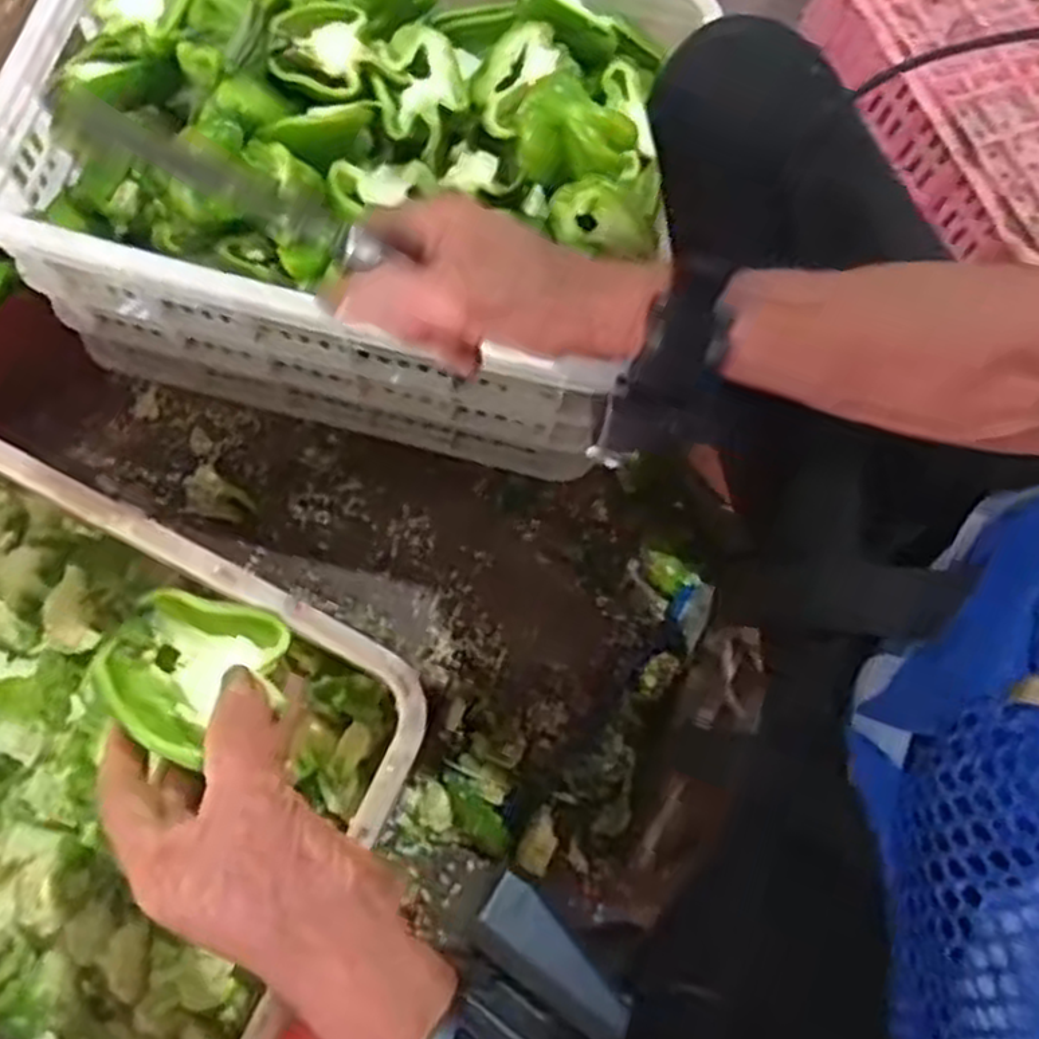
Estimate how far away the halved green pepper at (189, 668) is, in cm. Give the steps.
Opposite edges: (258, 608), (149, 755)
Physical span ≈ 8.0 cm
Span in the image = √((258 - 149)² + (755 - 608)²) = 183 px
Focal length ≈ 960 px
Depth = focal length · physical span / span in the image = 960 · 8.0 / 183 = 42.0 cm
